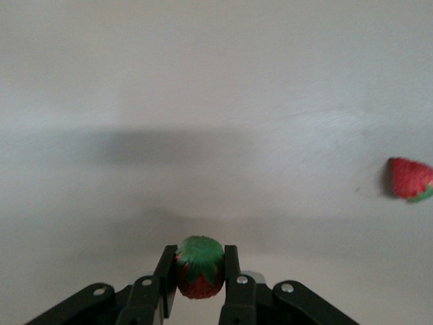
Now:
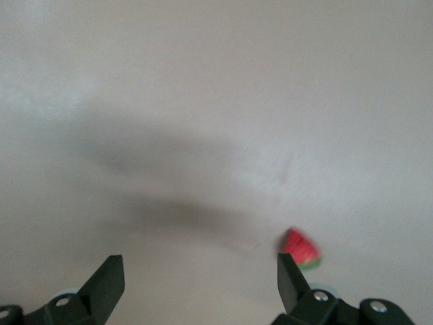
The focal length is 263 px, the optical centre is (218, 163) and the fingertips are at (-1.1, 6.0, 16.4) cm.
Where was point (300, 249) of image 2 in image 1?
[418, 175]
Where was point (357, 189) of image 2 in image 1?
out of view
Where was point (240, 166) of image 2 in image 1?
[313, 110]
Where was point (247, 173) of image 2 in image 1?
[324, 114]
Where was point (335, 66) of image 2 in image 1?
out of view
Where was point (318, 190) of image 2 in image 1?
[412, 106]
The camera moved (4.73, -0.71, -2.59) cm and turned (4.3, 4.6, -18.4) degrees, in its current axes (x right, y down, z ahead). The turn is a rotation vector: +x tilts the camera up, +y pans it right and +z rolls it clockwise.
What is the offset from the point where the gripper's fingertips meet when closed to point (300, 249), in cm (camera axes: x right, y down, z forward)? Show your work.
In image 1: (418, 175)
Lens distortion: small
Corrected for the turn = (418, 175) rotated by (-4.3, -4.6, 18.4) degrees = (373, 250)
Shift in x = 373 - 300 = 73 px
Pixels from centre = 373 - 218 = 155 px
Depth = (focal length * move right - pixels from centre * move ahead) / shift = (263 * 4.73 - 155 * (-2.59)) / 73 = (1243.99 - (-401.45)) / 73 = 1645.44 / 73 = 22.5 cm
Right of the camera = (x - centre x) * depth / focal length = (300 - 218) * 22.5 / 263 = 7.0 cm
Down from the camera = (y - centre y) * depth / focal length = (249 - 163) * 22.5 / 263 = 7.4 cm
Offset = (right, down, depth) - fingertips = (7.0, 7.4, 22.5) - (-1.1, 6.0, 16.4) = (8.1, 1.4, 6.1) cm
Would the fingertips close on that exact spot? no
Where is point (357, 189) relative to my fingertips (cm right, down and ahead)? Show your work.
In image 1: out of view, so can't triangulate
Estimated depth ~ 24.7 cm
Right of the camera ~ 13.2 cm
Down from the camera ~ 2.5 cm
Offset = (right, down, depth) - fingertips = (13.2, 2.5, 24.7) - (-1.1, 6.0, 16.4) = (14.3, -3.5, 8.3) cm
Would the fingertips close on that exact spot? no
